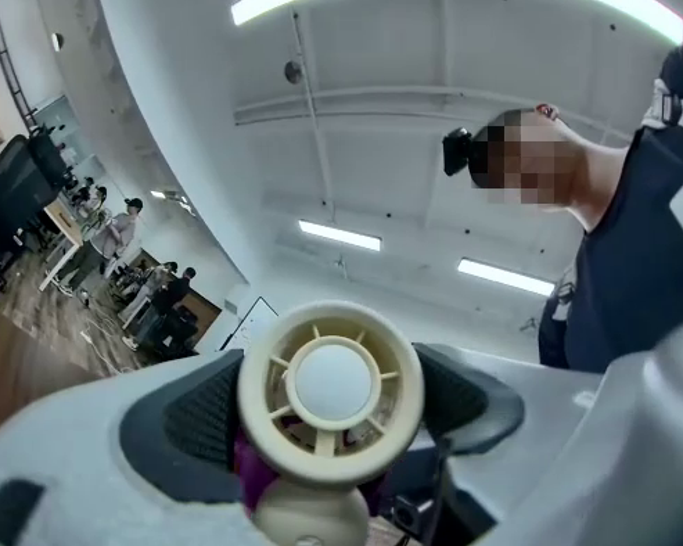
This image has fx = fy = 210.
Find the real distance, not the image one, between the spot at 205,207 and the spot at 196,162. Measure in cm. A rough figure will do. approx. 64 cm
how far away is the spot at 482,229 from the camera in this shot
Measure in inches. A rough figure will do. approx. 93 in
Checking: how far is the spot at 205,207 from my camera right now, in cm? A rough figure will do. approx. 253 cm
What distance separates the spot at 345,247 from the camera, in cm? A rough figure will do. approx. 369 cm
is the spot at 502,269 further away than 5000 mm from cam no
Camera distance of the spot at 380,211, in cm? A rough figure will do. approx. 287 cm
